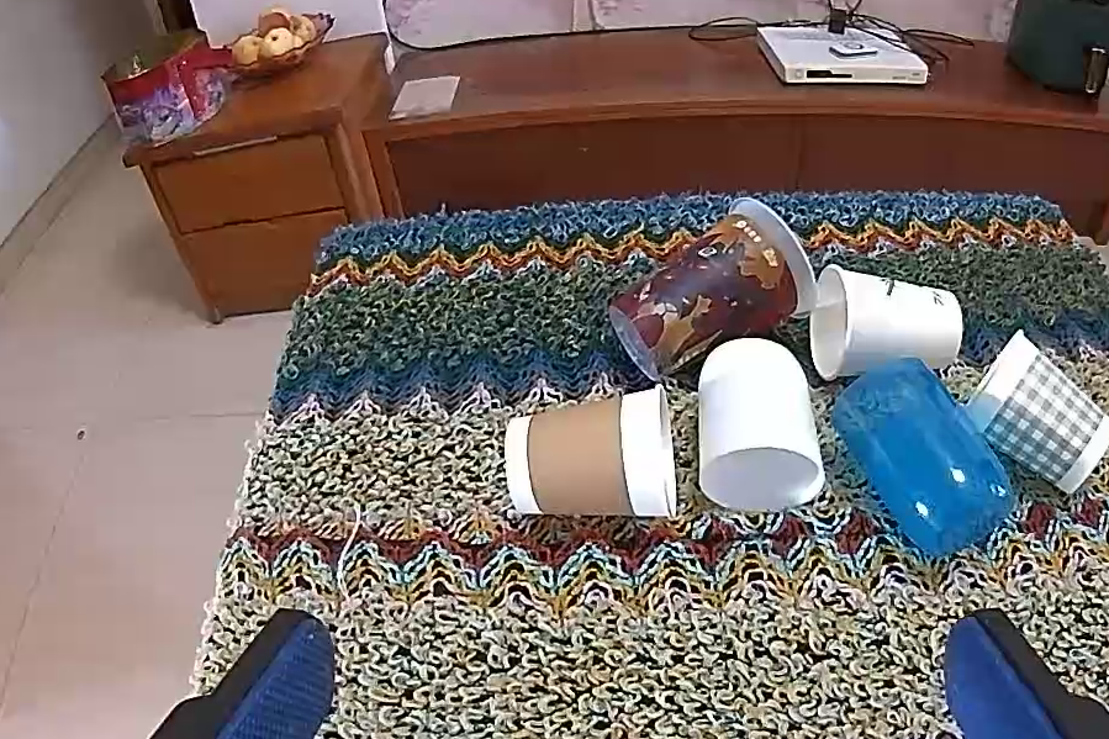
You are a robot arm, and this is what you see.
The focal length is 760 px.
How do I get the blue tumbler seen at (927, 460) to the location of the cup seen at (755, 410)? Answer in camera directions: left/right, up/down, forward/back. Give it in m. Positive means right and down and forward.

[-0.091, -0.027, +0.018]

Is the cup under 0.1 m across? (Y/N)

Y

